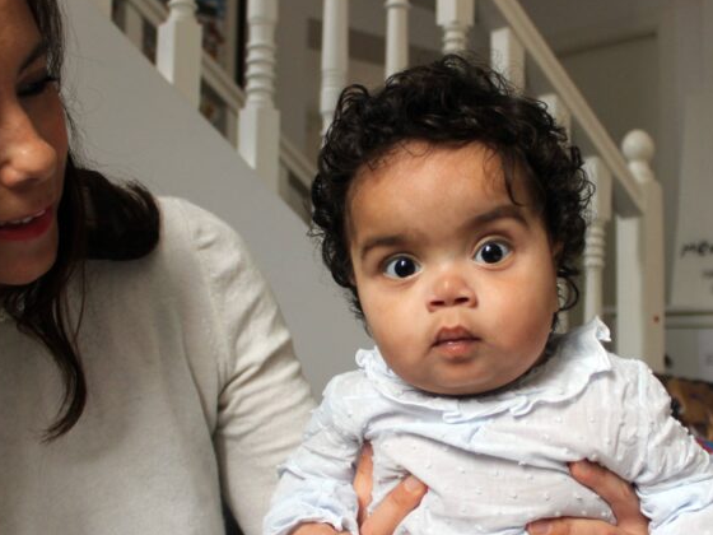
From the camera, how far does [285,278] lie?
76.3 inches

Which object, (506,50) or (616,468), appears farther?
(506,50)

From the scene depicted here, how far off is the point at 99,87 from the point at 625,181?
1.44m

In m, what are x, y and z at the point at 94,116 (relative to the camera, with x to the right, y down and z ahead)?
(-0.47, -0.27, 1.68)

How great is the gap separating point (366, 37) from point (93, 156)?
308 cm

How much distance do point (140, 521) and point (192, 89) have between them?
3.76ft

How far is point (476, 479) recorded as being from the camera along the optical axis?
764 mm

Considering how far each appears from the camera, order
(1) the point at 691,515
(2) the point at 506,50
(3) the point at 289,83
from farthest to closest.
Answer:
(3) the point at 289,83 > (2) the point at 506,50 > (1) the point at 691,515

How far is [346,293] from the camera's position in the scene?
1039mm

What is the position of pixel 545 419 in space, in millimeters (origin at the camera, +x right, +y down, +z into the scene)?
(165, 133, 769)

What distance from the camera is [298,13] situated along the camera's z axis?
4256 mm

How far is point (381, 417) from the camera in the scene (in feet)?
2.71

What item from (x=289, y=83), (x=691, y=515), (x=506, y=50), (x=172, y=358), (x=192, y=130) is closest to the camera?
(x=691, y=515)

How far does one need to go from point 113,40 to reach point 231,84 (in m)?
1.18

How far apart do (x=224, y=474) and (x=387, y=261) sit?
400 millimetres

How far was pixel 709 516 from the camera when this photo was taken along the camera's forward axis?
725mm

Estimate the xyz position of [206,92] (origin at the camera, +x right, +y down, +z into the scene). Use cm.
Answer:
(-53, -62, 328)

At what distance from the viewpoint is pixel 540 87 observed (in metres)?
2.33

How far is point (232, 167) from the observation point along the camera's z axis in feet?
6.17

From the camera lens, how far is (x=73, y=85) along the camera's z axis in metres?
1.60

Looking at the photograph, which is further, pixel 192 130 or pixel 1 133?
pixel 192 130

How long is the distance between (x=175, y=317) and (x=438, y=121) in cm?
38

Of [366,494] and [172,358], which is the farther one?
[172,358]
